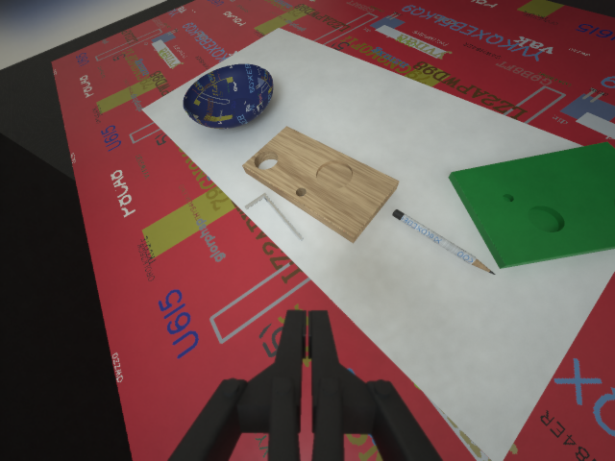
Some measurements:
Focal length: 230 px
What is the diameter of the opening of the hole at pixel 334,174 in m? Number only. 0.04
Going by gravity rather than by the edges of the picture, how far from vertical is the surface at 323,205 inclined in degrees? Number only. 90
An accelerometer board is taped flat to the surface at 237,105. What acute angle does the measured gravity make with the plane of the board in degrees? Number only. 90
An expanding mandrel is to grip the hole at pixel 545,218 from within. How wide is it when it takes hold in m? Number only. 0.03
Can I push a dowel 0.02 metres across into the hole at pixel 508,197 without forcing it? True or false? false
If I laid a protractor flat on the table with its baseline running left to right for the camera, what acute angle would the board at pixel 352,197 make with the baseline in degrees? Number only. 40
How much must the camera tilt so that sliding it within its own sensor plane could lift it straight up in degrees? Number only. 62
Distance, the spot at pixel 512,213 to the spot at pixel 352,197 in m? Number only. 0.16
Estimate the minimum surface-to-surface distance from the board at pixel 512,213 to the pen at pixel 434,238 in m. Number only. 0.01
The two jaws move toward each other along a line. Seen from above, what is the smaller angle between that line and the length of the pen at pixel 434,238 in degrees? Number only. 43
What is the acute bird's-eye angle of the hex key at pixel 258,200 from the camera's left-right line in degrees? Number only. 53
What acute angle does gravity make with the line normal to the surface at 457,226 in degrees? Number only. 0
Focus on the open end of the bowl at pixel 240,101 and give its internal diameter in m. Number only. 0.14
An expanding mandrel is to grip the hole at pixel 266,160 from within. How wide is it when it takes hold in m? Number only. 0.03
